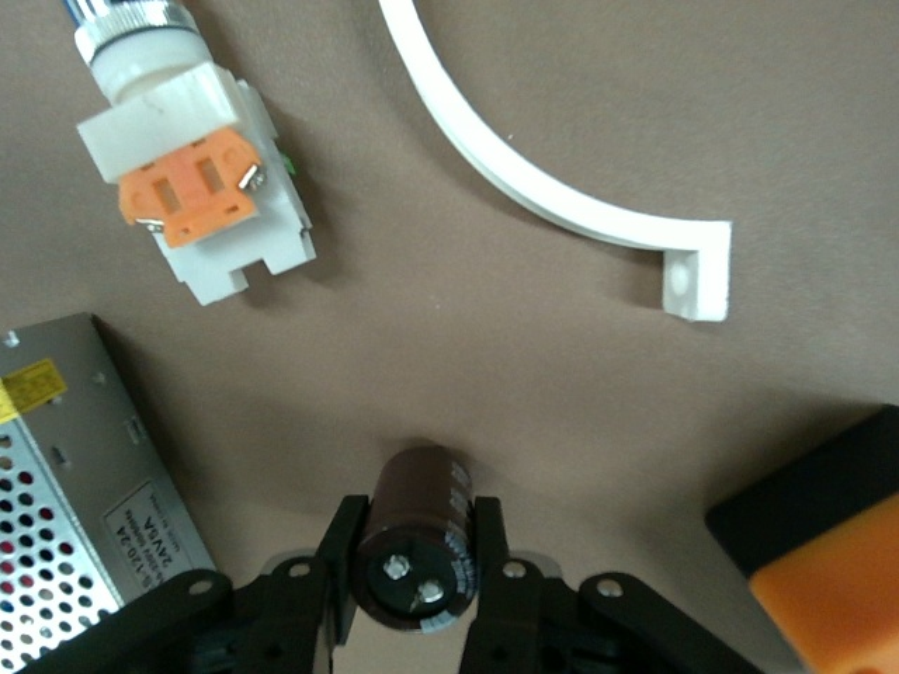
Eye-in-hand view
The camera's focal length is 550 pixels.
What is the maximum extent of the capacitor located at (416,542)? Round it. 5 cm.
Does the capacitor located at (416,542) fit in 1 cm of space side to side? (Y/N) N.
